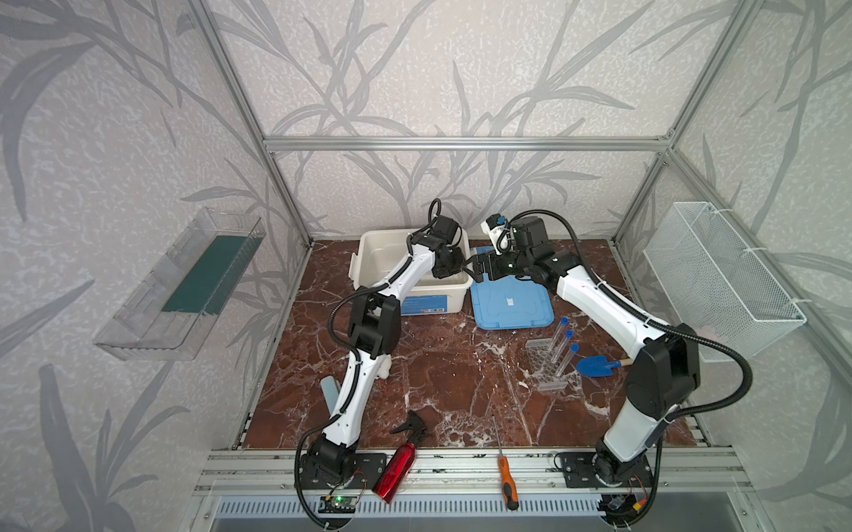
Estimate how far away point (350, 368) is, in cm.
65.8
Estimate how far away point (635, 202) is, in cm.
112.5
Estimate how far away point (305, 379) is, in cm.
89.5
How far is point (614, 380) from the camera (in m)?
0.90
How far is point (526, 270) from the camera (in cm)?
65.3
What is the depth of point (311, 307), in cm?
104.5
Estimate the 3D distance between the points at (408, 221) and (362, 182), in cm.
22.2
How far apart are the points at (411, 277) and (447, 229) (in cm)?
21.2
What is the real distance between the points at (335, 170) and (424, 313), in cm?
54.3
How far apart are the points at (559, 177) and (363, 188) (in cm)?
65.8
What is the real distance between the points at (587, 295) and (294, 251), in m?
1.04
